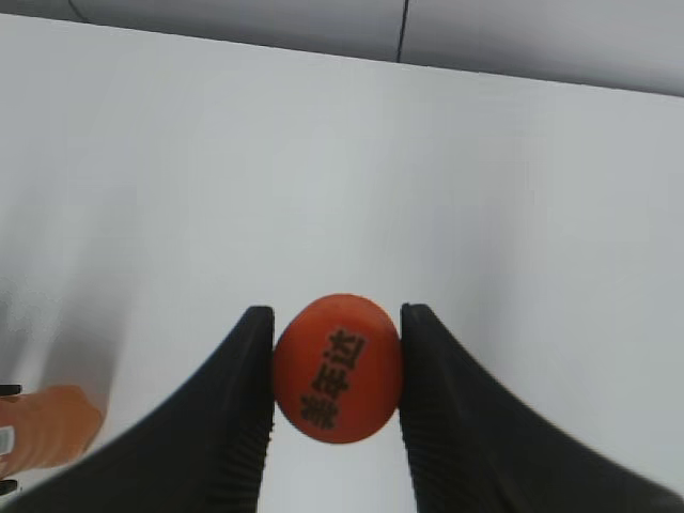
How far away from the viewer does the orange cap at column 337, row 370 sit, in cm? About 10.9 centimeters from the camera.
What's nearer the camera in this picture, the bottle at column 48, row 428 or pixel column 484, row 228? The bottle at column 48, row 428 is nearer.
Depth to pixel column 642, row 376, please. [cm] 41.8 centimeters from the camera.
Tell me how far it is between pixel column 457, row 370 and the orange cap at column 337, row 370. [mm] About 29 millimeters.
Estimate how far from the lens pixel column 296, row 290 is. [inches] That's 17.6 inches.
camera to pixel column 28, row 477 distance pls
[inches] 16.8 inches or so.
